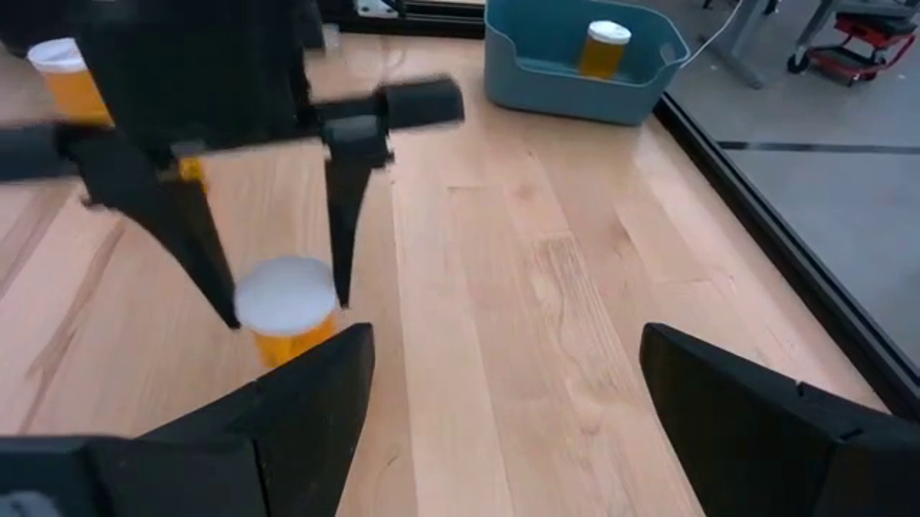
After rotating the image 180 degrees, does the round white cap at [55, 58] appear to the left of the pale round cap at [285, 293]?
no
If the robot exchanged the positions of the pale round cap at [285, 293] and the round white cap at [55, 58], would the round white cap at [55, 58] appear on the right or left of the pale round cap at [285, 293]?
right
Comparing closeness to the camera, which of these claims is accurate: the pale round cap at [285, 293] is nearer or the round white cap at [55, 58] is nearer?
the pale round cap is nearer
